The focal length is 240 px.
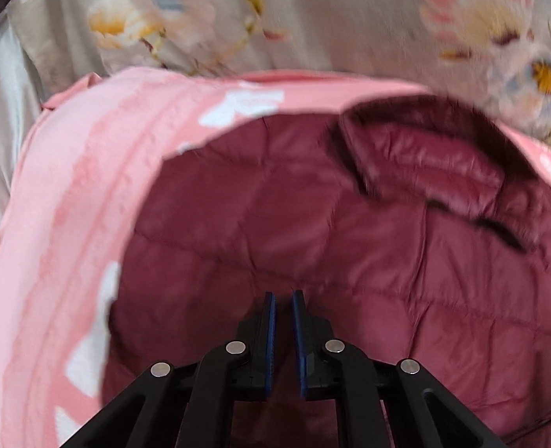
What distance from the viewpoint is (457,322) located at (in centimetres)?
11.2

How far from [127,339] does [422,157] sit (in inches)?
11.26

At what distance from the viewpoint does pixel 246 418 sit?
0.091 meters

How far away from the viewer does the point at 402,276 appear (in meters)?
0.133

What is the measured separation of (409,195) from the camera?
168 mm

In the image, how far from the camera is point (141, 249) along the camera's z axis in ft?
0.512

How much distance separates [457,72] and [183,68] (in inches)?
17.93

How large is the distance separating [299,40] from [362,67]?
102mm

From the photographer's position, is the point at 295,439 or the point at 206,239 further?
the point at 206,239

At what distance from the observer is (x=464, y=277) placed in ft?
0.420

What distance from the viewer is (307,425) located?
0.086 metres

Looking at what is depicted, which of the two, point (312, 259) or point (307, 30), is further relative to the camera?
point (307, 30)

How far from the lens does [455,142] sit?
201 millimetres

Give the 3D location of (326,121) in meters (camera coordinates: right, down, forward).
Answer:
(0.048, -0.100, 0.216)

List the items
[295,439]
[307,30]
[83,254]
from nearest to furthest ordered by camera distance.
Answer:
[295,439] < [83,254] < [307,30]

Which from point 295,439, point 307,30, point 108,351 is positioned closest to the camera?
point 295,439

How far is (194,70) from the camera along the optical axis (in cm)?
36.2

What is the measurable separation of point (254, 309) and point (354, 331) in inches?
2.23

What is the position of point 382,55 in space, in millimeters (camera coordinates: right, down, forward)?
(148, -242, 260)

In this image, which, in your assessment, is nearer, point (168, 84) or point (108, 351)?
point (108, 351)

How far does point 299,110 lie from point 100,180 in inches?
9.45

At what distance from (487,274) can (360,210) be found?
0.116m

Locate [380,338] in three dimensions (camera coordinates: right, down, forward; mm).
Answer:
(56, 60, 110)
